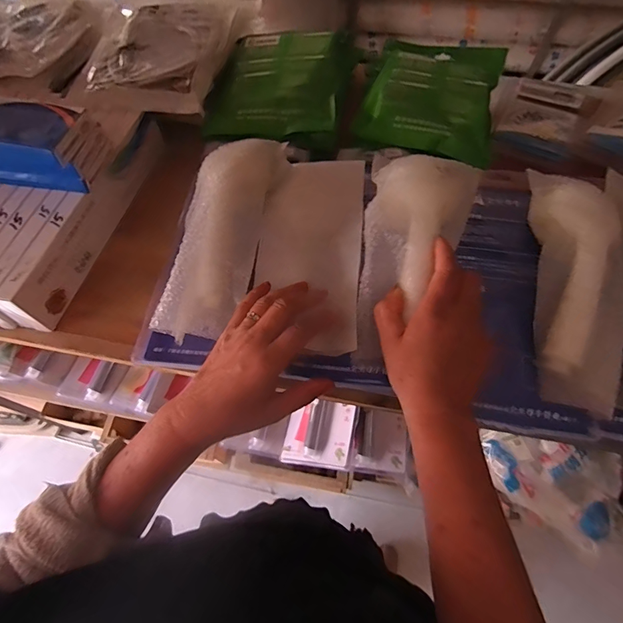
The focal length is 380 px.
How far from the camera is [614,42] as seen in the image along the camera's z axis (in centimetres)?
67.8

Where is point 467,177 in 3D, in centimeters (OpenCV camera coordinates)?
(16.4, -14.2, 40.5)

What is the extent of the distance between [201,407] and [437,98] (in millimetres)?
491

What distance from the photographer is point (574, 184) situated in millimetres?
411

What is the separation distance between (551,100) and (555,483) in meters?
0.615

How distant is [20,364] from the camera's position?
872 millimetres

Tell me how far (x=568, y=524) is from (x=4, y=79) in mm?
1135

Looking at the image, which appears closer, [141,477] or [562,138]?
[141,477]

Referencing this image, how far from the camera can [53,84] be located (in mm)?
583

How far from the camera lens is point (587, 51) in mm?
717

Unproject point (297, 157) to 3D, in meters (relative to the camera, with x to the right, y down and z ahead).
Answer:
(-0.018, -0.201, 0.502)

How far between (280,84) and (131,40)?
0.815 feet

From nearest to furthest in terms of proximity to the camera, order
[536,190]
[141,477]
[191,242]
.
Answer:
1. [141,477]
2. [191,242]
3. [536,190]

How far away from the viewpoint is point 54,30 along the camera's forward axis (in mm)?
612

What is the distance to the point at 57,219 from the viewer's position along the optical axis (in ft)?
1.408

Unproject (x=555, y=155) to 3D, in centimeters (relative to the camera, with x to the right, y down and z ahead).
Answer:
(34.0, -21.8, 53.6)

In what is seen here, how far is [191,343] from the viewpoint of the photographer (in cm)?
38.7

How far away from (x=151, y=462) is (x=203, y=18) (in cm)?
65.6

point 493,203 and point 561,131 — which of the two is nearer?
point 493,203

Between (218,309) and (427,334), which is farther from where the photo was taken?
(218,309)

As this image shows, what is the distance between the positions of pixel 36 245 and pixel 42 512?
0.269 meters

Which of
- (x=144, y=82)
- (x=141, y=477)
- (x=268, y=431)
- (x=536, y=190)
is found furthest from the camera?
(x=268, y=431)

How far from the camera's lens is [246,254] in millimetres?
389
